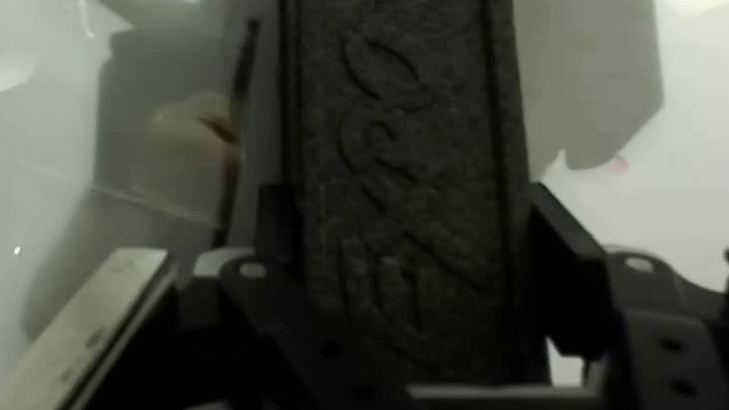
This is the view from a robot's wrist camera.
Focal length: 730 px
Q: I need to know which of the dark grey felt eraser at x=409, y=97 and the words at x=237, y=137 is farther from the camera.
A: Probably the words.
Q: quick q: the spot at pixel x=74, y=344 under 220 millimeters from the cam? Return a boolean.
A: True
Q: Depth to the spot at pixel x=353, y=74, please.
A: The spot at pixel x=353, y=74 sits about 161 millimeters away.
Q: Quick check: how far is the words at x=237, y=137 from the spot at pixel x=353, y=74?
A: The distance is about 42 millimeters.
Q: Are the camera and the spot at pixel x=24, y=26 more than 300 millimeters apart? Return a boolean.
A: False
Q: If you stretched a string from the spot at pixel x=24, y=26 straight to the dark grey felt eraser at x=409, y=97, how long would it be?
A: They're about 101 millimeters apart.
